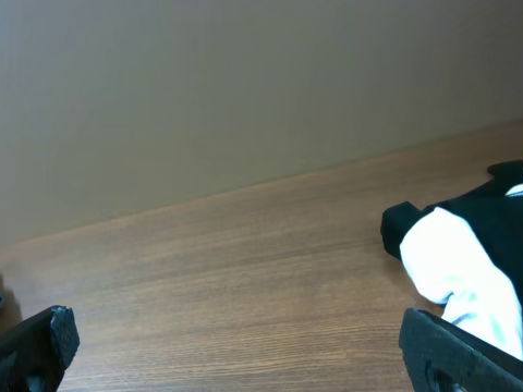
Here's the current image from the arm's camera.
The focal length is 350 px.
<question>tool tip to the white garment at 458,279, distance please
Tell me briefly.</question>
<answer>Approximately 261 millimetres.</answer>
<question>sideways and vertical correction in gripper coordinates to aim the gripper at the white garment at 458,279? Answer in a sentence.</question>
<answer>Move the gripper 176 millimetres to the right and 109 millimetres down.</answer>
